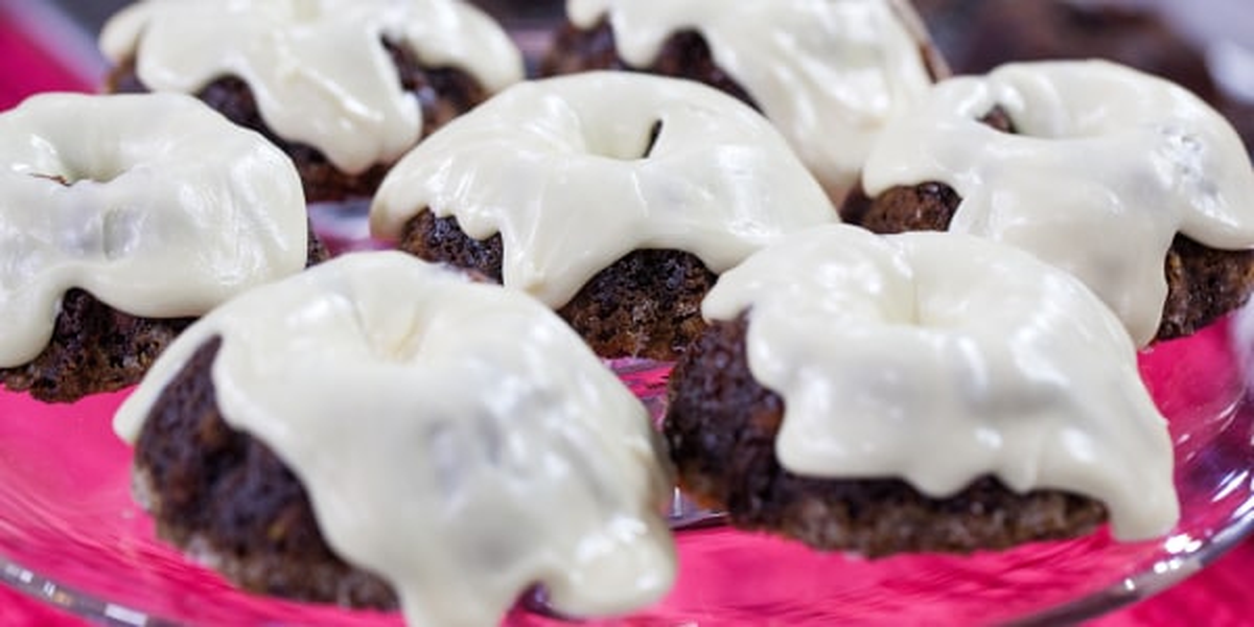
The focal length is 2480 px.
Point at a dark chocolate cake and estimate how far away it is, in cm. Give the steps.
Pixel: (830, 508)
Opposite edges: (667, 416), (1081, 533)
Span in the image = √((1081 - 667)² + (533 - 416)²) = 430 px
Real span ≈ 8.0 cm
Distance = focal length · real span / span in the image = 2480 · 8.0 / 430 = 46.1 cm
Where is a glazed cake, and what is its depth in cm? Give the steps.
Pixel: (918, 402)
Opposite edges: (676, 368), (1165, 431)
Span in the image = √((1165 - 676)² + (431 - 368)²) = 493 px
Real span ≈ 9.1 cm
Distance = focal length · real span / span in the image = 2480 · 9.1 / 493 = 45.8 cm
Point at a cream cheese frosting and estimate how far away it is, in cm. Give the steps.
Pixel: (605, 176)
Opposite edges: (379, 189), (809, 176)
Span in the image = √((809 - 379)² + (189 - 176)²) = 430 px
Real span ≈ 9.4 cm
Distance = focal length · real span / span in the image = 2480 · 9.4 / 430 = 54.2 cm
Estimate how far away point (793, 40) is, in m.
0.63
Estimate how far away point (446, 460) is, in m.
0.43
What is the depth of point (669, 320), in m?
0.54
